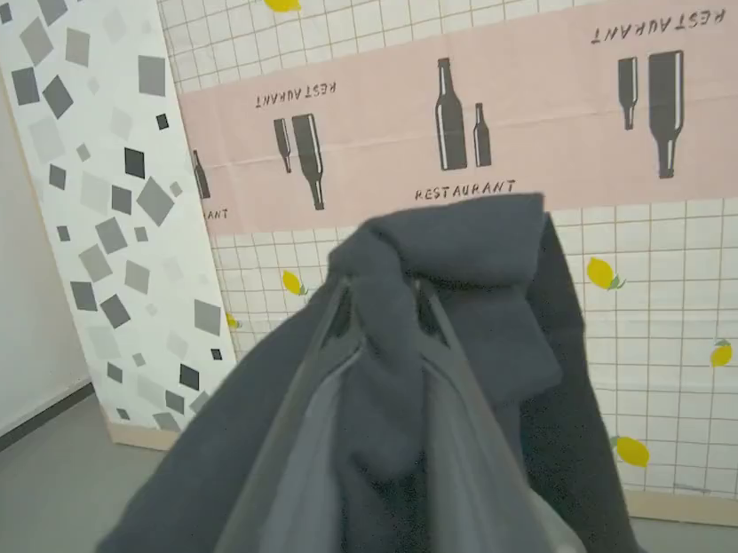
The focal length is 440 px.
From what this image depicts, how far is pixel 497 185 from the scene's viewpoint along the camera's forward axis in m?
0.719

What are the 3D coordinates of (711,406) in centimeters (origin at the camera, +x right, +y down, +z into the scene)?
(58.7, 22.3, 74.2)

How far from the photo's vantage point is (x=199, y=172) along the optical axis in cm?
92.1

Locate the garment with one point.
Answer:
(457,304)

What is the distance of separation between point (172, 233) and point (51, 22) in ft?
1.774

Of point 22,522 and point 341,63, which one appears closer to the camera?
point 341,63

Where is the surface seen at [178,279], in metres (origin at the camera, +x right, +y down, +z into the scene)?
(-0.456, 0.005, 1.032)

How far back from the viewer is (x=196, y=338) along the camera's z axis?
1.073 meters

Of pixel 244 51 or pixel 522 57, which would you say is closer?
pixel 522 57

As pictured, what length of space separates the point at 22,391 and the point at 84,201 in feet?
2.736

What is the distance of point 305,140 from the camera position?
82.2 cm

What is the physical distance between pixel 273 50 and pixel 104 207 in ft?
1.932

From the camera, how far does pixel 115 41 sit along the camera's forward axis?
872 mm

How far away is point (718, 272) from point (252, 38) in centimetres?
89.7

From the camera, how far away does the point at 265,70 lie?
31.50 inches

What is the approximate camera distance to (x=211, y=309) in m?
1.027

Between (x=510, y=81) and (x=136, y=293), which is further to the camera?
(x=136, y=293)

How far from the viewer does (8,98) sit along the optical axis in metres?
1.018
